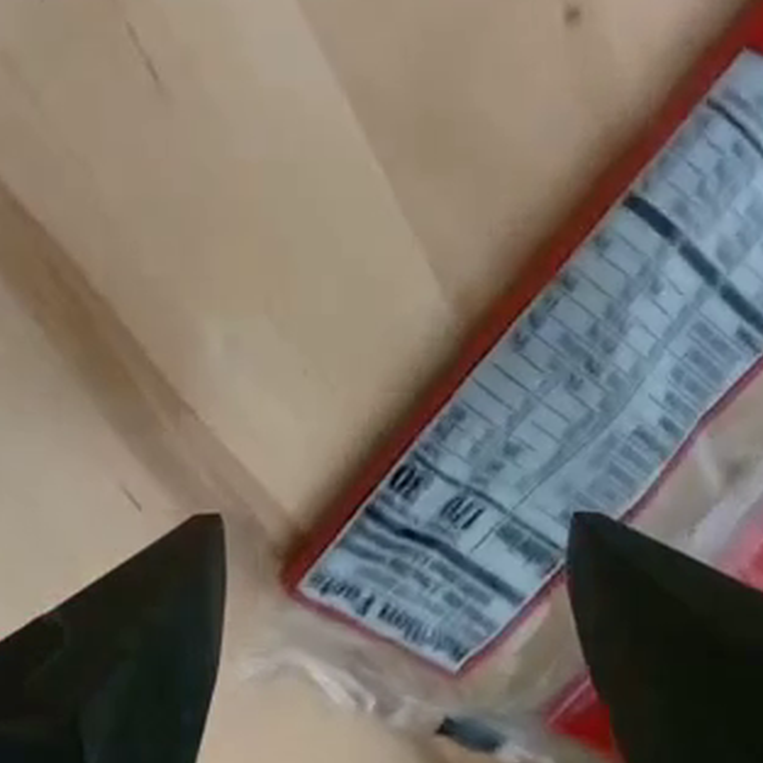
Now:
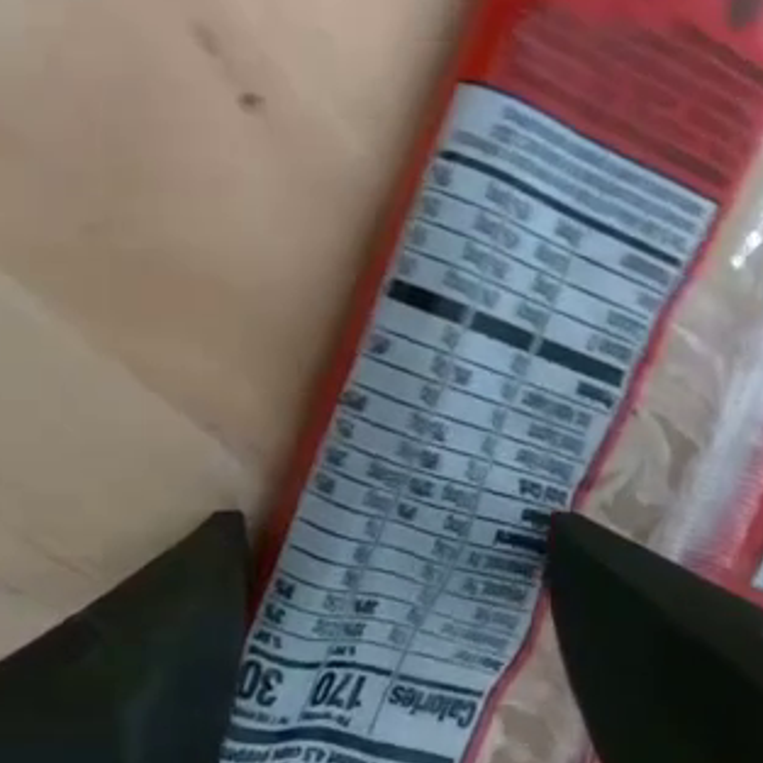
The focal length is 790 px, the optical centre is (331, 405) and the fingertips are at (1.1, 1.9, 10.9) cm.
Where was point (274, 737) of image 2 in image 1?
[400, 532]
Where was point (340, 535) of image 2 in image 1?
[518, 382]
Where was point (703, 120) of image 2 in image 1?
out of view
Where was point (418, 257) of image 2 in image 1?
[660, 180]
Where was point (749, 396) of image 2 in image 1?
out of view
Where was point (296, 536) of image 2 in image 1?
[482, 373]
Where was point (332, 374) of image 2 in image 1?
[561, 253]
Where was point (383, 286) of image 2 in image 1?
[624, 194]
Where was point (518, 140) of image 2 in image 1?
out of view
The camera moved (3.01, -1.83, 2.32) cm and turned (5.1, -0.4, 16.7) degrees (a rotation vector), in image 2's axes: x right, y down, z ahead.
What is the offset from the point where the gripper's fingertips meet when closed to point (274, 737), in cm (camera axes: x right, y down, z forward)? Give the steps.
Match in image 1: (400, 532)
Lens distortion: small
Without the rotation = (400, 532) rotated by (-5.1, 0.4, -16.7) degrees = (451, 578)
Shift in x = 451 - 274 = 177 px
Pixels from centre = 451 - 331 = 120 px
Depth = (focal length × move right - pixels from centre × move ahead) / shift = (790 × 3.01 - 120 × 2.32) / 177 = (2377.9 - 278.4) / 177 = 2099.5 / 177 = 11.9 cm
Right of the camera = (x - centre x) × depth / focal length = (274 - 331) × 11.9 / 790 = -0.9 cm
Down from the camera = (y - centre y) × depth / focal length = (737 - 405) × 11.9 / 790 = 5.0 cm
From the fingertips = (right, down, depth) - fingertips = (-0.9, 5.0, 11.9) - (1.1, 1.9, 10.9) = (-2.0, 3.1, 1.0) cm
Would the fingertips close on that exact spot? no
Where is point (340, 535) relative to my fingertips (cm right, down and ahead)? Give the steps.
Match in image 1: (518, 382)
Lens distortion: small
Without the rotation = (518, 382) rotated by (-5.1, 0.4, -16.7) degrees = (519, 398)
Shift in x = 519 - 340 = 179 px
Pixels from centre = 519 - 331 = 188 px
Depth = (focal length × move right - pixels from centre × move ahead) / shift = (790 × 3.01 - 188 × 2.32) / 179 = (2377.9 - 436.16) / 179 = 1941.74 / 179 = 10.8 cm
Right of the camera = (x - centre x) × depth / focal length = (340 - 331) × 10.8 / 790 = 0.1 cm
Down from the camera = (y - centre y) × depth / focal length = (535 - 405) × 10.8 / 790 = 1.8 cm
From the fingertips = (right, down, depth) - fingertips = (0.1, 1.8, 10.8) - (1.1, 1.9, 10.9) = (-1.0, -0.1, -0.1) cm
Would the fingertips close on that exact spot? yes
